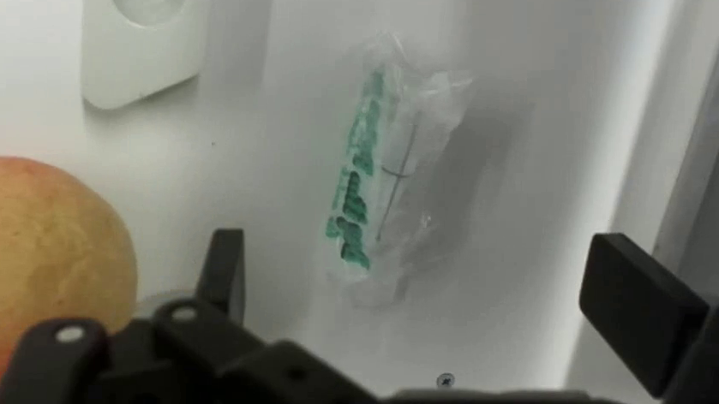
### the fruit @ (x=3, y=283) further from lens than the wrapper @ (x=368, y=172)
Format: JSON
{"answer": false}

### the point at (x=560, y=229) further from lens than the point at (x=15, y=246)
Format: JSON
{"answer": true}

### the point at (x=597, y=262) further from lens than the point at (x=482, y=40)
Format: JSON
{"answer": false}

### the point at (x=141, y=18) further from lens than the point at (x=154, y=234)
Format: JSON
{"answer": false}

